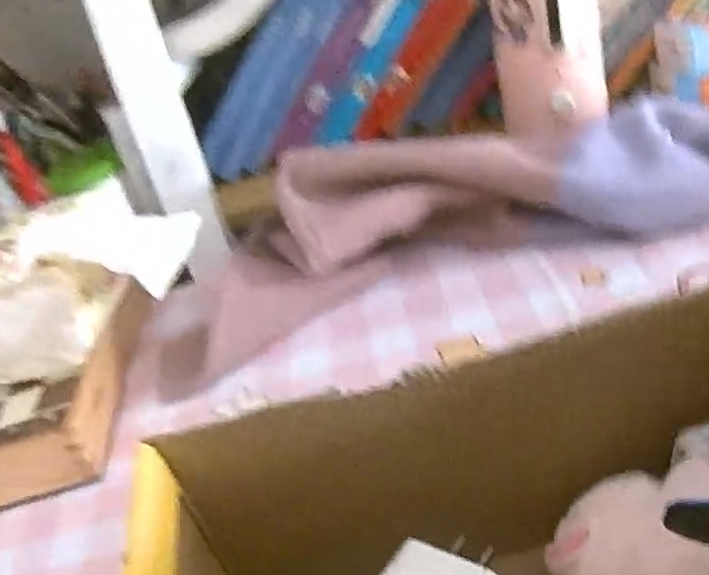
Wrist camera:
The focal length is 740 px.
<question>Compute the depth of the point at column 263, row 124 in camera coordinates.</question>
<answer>about 62.5 cm</answer>
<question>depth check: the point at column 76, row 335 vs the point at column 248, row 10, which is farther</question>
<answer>the point at column 248, row 10</answer>
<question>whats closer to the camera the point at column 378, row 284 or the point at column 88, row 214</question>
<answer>the point at column 88, row 214</answer>
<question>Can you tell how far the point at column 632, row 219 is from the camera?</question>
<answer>about 47.1 cm</answer>
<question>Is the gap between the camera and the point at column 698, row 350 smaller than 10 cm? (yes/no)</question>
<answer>no</answer>
